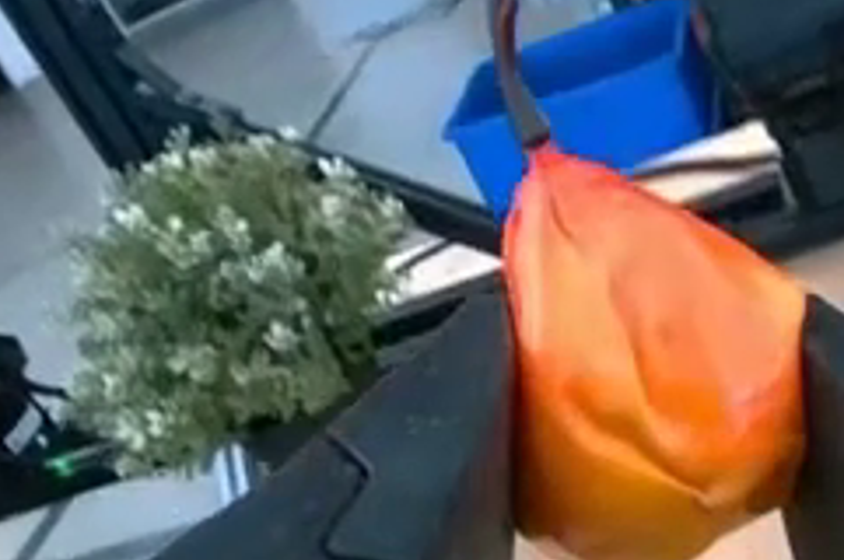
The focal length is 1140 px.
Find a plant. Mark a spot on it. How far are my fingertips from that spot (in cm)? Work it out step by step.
Where the fingertips would meet: at (636, 338), depth ≈ 10.9 cm
Plant: at (236, 281), depth ≈ 52.0 cm
Ahead = object depth − fingertip depth = 52.0 − 10.9 = 41.1 cm
Right of the fingertips ≈ -14.3 cm
Down from the fingertips ≈ 4.4 cm
Total distance = √(ahead² + right² + down²) = √(41.1² + (-14.3)² + 4.4²) = 43.7 cm
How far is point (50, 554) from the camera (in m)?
2.503
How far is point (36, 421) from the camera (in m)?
0.802
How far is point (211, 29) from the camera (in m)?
5.285
